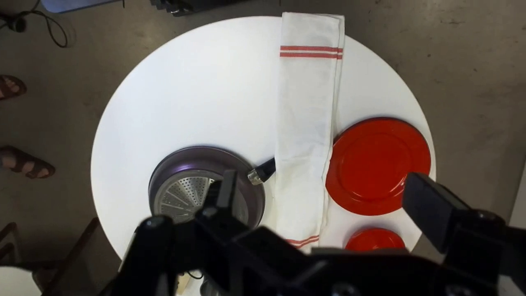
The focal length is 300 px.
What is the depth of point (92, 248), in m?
1.75
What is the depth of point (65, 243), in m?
1.77
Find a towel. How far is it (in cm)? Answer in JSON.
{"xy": [313, 33], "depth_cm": 66.6}
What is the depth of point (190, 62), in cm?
68.9
